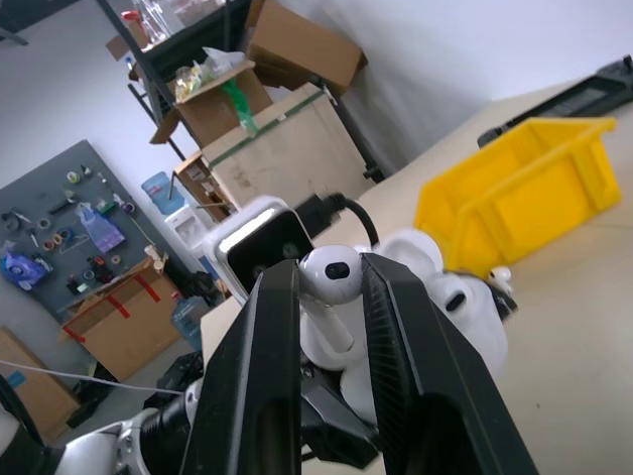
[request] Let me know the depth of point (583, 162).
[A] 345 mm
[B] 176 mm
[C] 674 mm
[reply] A
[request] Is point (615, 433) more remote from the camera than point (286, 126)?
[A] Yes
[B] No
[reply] B
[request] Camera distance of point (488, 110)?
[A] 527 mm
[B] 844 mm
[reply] B
